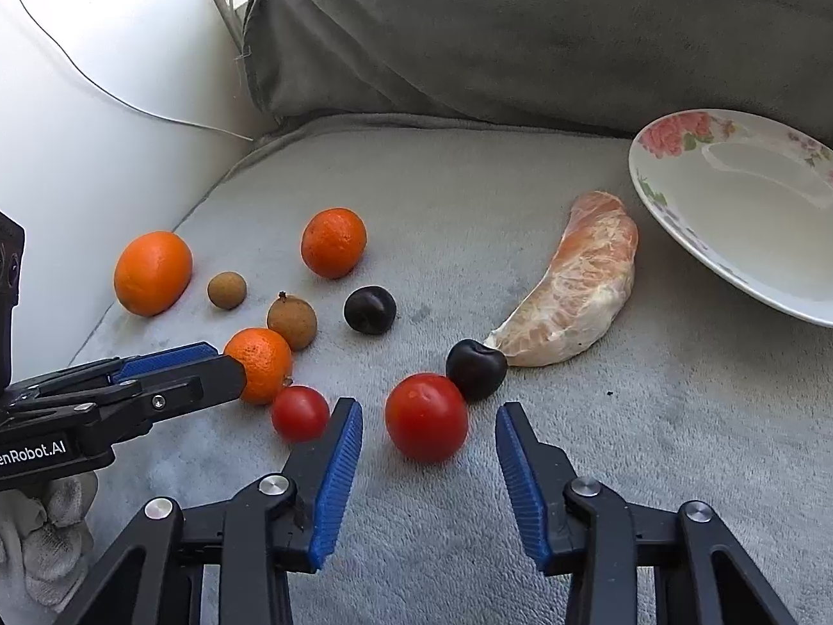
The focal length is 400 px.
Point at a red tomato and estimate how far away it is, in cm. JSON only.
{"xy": [427, 413], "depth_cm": 12.6}
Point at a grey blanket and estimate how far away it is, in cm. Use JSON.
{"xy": [573, 17], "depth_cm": 18.2}
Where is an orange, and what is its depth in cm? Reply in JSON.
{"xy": [153, 266], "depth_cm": 25.2}
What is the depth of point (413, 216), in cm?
24.3
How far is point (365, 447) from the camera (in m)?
0.151
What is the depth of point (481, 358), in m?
0.145
